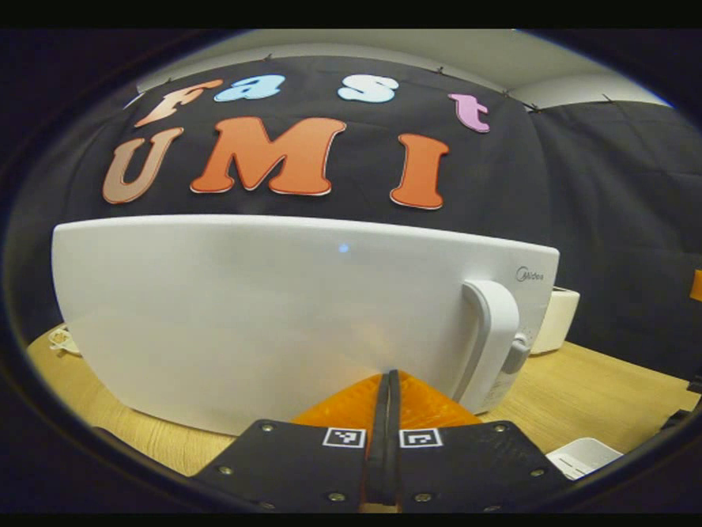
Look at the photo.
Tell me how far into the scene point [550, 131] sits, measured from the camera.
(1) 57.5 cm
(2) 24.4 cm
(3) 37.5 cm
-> 1
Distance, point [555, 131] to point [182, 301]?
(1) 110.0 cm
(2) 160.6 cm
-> 1
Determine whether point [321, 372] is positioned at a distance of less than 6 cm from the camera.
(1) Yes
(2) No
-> 2
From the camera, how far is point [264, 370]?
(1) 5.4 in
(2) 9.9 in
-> 1
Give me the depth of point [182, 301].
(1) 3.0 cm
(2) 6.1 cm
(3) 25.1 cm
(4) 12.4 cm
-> 4
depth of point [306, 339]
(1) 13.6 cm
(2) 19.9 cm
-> 1
